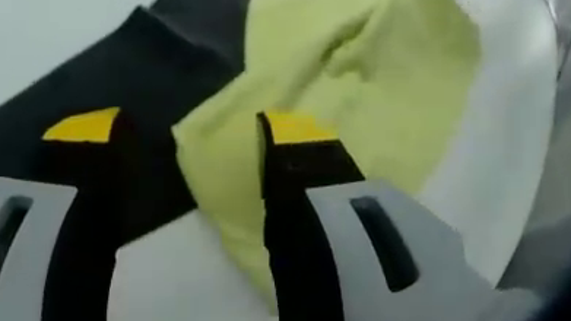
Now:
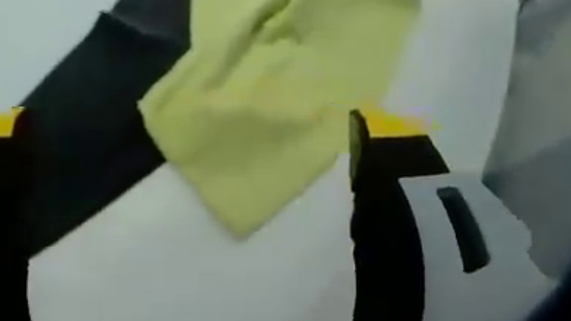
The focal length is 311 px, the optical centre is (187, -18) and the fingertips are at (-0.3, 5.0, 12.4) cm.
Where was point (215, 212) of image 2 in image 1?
[247, 275]
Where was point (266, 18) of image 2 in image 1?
[336, 46]
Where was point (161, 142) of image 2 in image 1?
[195, 181]
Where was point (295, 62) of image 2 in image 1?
[362, 100]
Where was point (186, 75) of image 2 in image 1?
[239, 98]
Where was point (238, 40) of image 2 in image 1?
[305, 66]
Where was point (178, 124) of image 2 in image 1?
[224, 159]
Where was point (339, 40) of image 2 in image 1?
[405, 82]
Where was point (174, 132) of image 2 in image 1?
[216, 169]
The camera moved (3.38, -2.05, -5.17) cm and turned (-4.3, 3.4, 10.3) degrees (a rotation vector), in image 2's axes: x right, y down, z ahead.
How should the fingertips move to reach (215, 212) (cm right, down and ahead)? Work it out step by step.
Match in image 1: (247, 275)
Lens distortion: too large to triangulate
Estimated depth ≈ 16.8 cm
Right of the camera ≈ 1.9 cm
Down from the camera ≈ 15.7 cm
From the fingertips = (right, down, depth) - fingertips = (1.9, 15.7, 16.8) - (-0.3, 5.0, 12.4) = (2.2, 10.7, 4.4) cm
Between the fingers? no
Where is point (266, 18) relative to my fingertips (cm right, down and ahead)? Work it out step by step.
Match in image 1: (336, 46)
Lens distortion: too large to triangulate
Estimated depth ≈ 27.2 cm
Right of the camera ≈ 7.1 cm
Down from the camera ≈ 3.3 cm
From the fingertips = (right, down, depth) - fingertips = (7.1, 3.3, 27.2) - (-0.3, 5.0, 12.4) = (7.4, -1.7, 14.8) cm
Between the fingers? no
